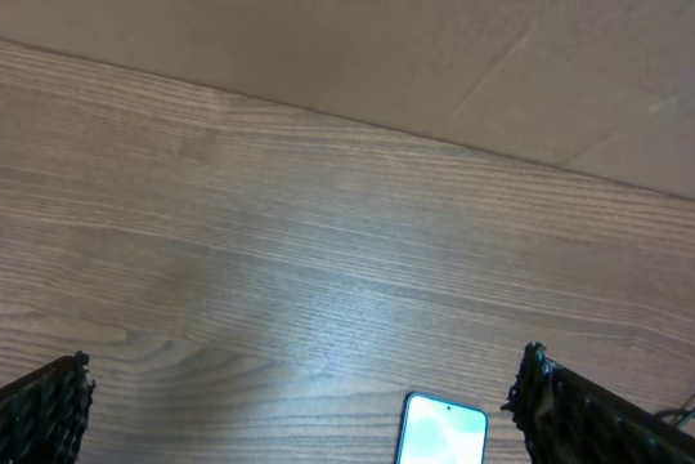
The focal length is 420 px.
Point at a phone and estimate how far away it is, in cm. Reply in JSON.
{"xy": [444, 429], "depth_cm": 37.1}
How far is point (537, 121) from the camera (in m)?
0.392
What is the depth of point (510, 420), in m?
0.386
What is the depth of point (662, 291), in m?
0.432
